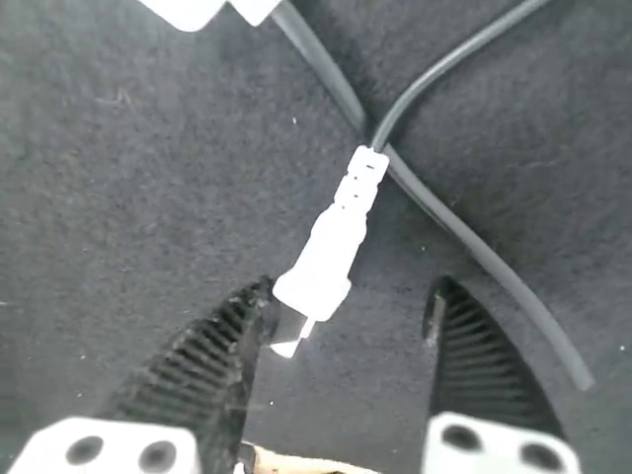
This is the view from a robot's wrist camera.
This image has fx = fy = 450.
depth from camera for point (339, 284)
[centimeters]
I'd say 11.8 cm.
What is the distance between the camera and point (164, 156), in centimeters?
11.5 cm or so.
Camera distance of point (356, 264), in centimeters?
Depth: 13.1 cm.
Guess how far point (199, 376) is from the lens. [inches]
Depth: 3.6 in.
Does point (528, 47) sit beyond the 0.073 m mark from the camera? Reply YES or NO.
YES
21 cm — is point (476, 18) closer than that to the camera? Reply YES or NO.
YES
